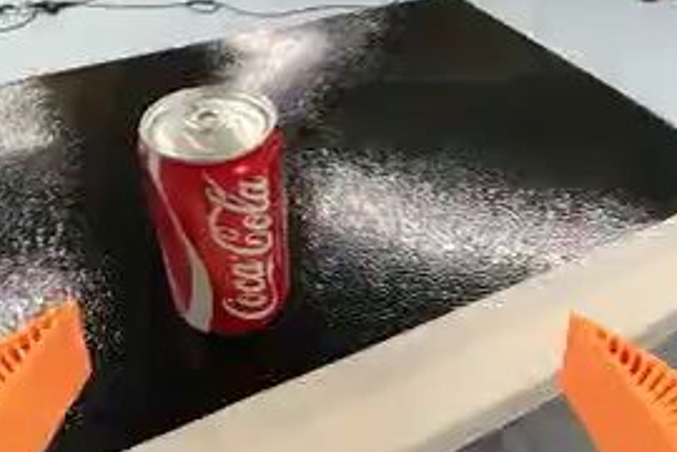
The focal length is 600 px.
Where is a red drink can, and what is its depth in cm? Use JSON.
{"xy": [219, 217], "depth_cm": 23.5}
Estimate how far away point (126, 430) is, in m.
0.253
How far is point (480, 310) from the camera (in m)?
0.296
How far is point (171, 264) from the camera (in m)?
0.266
